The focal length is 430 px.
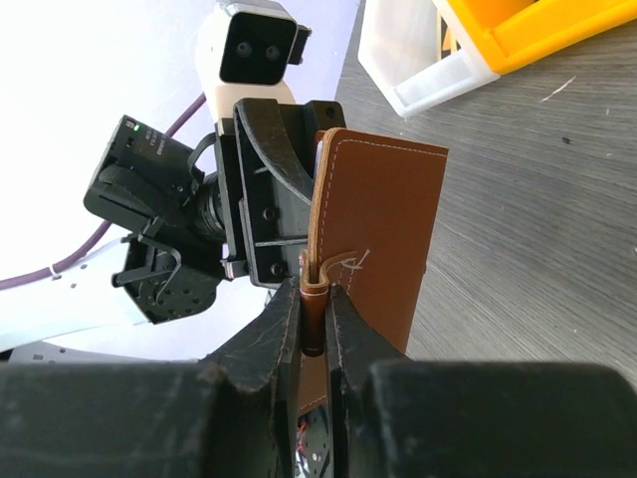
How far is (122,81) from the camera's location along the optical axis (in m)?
0.634

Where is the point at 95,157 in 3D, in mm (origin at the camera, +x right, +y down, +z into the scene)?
(-343, -125, 661)

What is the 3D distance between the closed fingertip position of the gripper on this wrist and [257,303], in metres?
0.724

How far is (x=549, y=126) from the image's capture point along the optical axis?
0.266 meters

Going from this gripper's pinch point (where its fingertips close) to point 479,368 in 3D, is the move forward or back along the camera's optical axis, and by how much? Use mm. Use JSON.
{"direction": "back", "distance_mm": 115}

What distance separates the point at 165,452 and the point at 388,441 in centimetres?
1.6

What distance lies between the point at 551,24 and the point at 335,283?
192mm

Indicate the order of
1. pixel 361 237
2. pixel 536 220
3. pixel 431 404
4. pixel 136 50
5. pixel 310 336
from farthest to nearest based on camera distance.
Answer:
pixel 136 50, pixel 536 220, pixel 361 237, pixel 310 336, pixel 431 404

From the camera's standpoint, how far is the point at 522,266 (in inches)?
10.69

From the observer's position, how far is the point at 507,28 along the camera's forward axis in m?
0.249

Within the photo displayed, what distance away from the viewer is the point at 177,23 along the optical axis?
2.042ft

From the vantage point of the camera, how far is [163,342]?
82.1 centimetres

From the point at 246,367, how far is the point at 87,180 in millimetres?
697

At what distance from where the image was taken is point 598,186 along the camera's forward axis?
23.0cm

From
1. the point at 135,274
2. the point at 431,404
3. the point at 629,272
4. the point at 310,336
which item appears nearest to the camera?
the point at 431,404

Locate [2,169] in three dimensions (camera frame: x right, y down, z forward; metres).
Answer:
(-0.469, -0.103, 0.638)

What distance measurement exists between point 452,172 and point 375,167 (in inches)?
9.05

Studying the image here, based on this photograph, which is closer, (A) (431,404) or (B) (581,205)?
(A) (431,404)

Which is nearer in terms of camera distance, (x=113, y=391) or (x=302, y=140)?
(x=113, y=391)

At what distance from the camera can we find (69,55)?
0.604m

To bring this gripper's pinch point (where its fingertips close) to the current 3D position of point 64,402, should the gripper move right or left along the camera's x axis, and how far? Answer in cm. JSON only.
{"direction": "left", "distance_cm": 1.8}

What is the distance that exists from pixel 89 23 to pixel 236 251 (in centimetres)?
54.0

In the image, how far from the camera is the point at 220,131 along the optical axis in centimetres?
23.9

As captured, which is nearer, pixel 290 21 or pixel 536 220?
pixel 290 21

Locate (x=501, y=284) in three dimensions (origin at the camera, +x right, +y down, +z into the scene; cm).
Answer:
(12.3, 3.0, 28.6)

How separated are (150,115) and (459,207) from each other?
51.6cm

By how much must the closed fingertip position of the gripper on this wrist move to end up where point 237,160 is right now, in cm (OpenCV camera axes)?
(-4.4, -6.1, 9.1)
